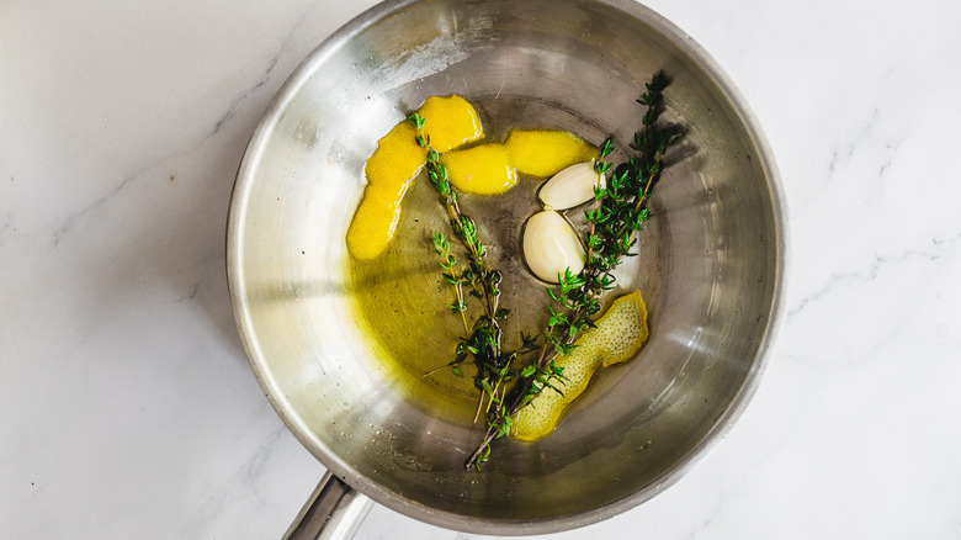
viewer distance to the yellow lemon zest at 405,169 = 34.4 cm.
camera-to-thyme sprig at 598,264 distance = 31.4 cm.
the peeled garlic clove at 552,245 distance to camera = 33.5 cm.
measured depth of the surface at 229,386 = 33.2 cm.
the peeled garlic clove at 552,245 → the thyme sprig at 598,264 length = 2.8 cm.
